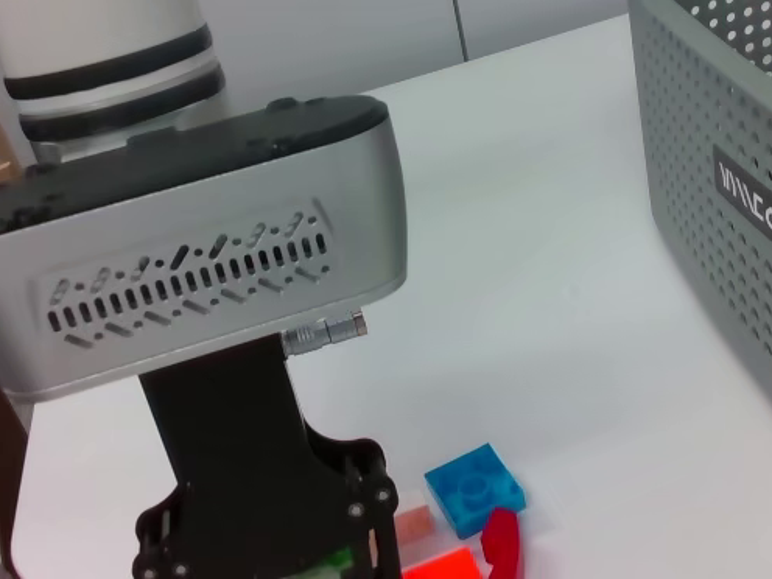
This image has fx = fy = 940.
Work out how far the blue square block is from the camera's viewpoint. Round it.

39 cm

Hey, how wide's the blue square block? Round it.

3 cm

